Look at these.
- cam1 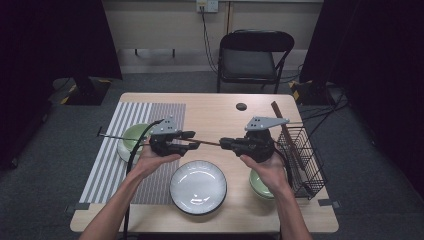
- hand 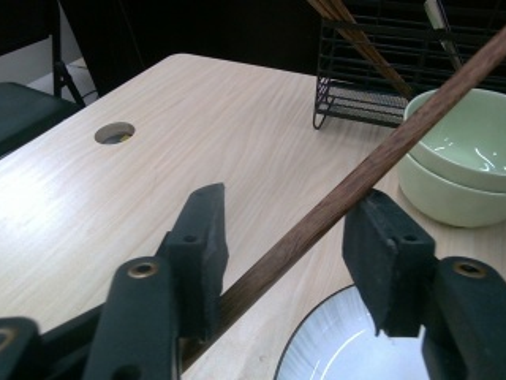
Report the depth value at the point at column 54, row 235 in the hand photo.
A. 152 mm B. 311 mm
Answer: B
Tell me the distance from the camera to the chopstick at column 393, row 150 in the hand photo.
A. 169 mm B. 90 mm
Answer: B
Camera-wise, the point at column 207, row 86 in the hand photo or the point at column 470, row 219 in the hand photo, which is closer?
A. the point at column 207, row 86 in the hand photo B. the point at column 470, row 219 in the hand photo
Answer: B
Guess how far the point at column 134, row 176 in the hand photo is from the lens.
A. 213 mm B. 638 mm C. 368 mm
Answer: C
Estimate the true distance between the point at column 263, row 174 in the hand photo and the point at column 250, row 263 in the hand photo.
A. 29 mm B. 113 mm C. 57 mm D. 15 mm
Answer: B
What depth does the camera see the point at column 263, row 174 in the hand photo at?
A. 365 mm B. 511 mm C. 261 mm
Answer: A
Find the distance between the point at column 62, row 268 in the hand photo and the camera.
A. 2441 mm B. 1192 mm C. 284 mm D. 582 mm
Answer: C
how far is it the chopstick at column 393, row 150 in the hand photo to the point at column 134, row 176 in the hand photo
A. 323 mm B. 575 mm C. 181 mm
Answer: A
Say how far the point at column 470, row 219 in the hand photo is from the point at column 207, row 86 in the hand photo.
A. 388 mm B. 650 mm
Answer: A
